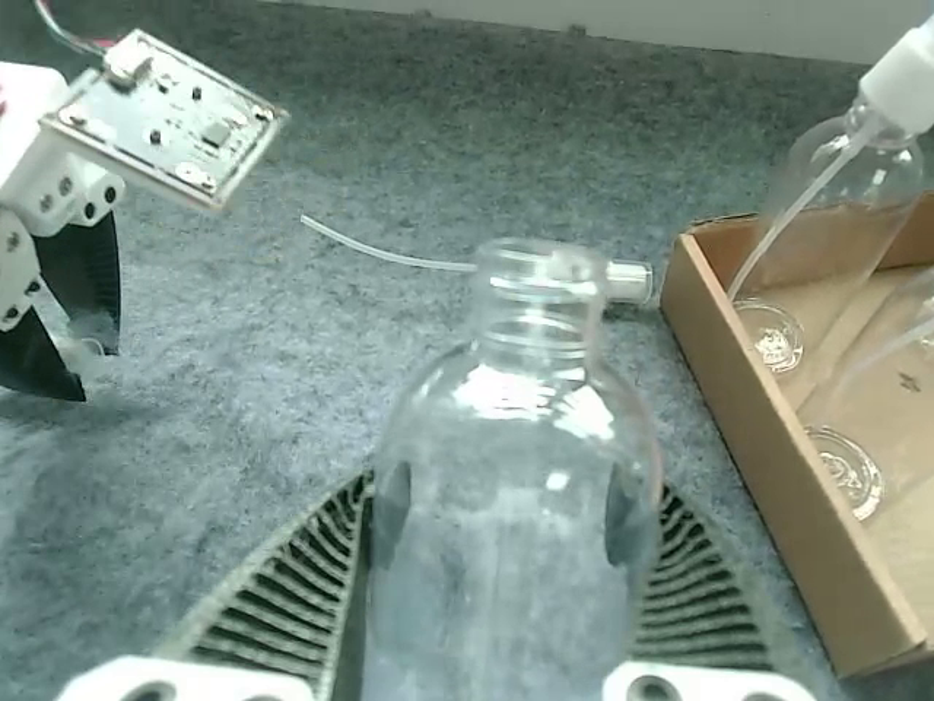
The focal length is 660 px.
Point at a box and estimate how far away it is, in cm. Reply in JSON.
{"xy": [864, 576], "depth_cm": 17.7}
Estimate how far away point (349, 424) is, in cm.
24.4
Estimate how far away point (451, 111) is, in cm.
36.4
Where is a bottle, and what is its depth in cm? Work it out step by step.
Pixel: (844, 193)
Opposite edges: (788, 156), (899, 227)
Size in pixels = √((899 - 788)² + (227 - 156)²) = 132 px
Physical size ≈ 3.9 cm
Distance from the camera = focal length · physical size / size in pixels = 660 · 3.9 / 132 = 19.5 cm
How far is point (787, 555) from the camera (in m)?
0.213
